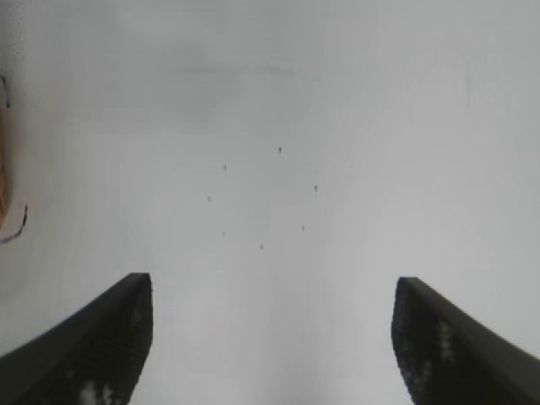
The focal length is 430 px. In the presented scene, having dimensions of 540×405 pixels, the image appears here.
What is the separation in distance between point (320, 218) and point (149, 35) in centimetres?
19.9

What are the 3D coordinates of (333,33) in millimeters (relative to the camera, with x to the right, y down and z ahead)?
(48, -125, 340)

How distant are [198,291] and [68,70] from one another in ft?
0.683

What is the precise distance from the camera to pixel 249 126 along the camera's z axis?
34.9 centimetres

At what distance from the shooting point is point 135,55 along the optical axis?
34.7 centimetres

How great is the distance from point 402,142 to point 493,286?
13.9cm

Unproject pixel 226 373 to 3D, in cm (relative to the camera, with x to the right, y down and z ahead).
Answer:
(-3.9, 15.4, 37.1)

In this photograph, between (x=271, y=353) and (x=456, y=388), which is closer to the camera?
(x=456, y=388)

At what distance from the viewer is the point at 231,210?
1.170 ft

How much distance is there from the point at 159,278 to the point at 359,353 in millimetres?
179

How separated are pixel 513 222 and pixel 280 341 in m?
0.213

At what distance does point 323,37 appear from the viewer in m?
0.341

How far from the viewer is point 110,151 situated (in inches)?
14.00

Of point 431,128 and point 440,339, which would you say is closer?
point 440,339

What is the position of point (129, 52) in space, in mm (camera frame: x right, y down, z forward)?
(-114, -112, 347)

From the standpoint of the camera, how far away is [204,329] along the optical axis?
0.368 metres

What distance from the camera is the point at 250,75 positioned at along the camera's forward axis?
0.345 meters

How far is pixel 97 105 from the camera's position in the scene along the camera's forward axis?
0.352 meters

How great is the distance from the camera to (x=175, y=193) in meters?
0.357

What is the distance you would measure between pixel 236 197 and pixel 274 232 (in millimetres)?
43

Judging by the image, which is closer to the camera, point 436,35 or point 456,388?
point 456,388
